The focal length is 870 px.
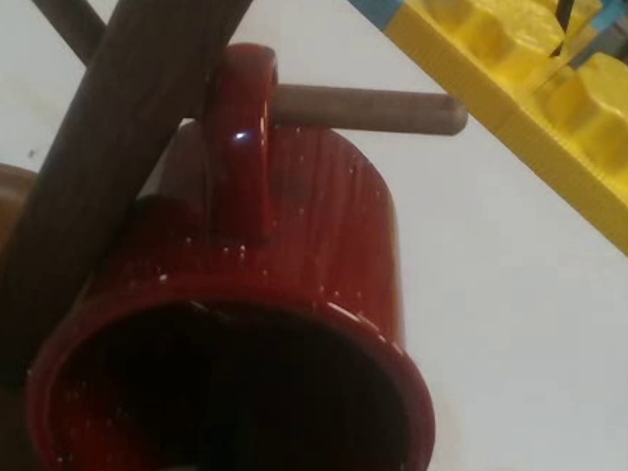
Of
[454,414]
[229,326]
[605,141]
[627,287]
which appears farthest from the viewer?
[605,141]

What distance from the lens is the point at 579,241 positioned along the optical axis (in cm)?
53.4

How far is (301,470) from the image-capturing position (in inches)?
9.64

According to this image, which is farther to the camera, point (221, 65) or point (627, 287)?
point (627, 287)

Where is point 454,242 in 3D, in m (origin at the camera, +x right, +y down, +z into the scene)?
(0.075, 0.004, 0.468)

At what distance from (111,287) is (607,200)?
28.10 inches

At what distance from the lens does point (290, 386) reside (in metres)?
0.265

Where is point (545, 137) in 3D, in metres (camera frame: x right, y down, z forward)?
(0.216, -0.092, 0.834)

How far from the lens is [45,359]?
0.648 feet

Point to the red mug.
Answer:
[254,355]

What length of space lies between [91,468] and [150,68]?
10.7 centimetres

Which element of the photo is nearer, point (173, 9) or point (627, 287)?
point (173, 9)

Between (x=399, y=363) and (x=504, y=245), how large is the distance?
30.8 cm

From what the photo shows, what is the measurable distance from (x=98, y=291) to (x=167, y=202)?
0.033 metres

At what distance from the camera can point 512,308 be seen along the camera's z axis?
455 mm

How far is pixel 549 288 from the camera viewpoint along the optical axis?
1.590 ft

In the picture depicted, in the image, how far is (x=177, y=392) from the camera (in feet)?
0.860

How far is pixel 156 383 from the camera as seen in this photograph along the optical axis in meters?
0.259
